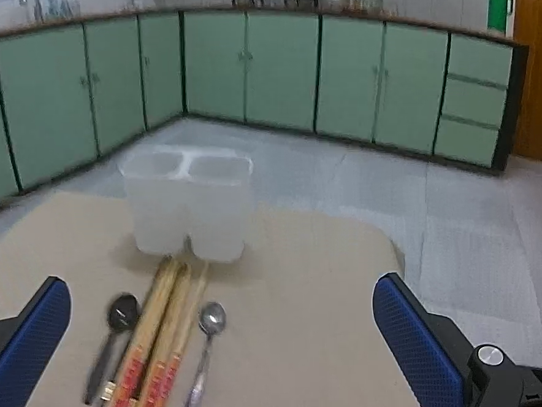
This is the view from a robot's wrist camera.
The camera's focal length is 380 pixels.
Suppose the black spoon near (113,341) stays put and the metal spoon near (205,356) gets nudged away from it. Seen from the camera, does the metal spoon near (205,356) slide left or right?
Right
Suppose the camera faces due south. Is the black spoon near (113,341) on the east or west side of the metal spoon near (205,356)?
East
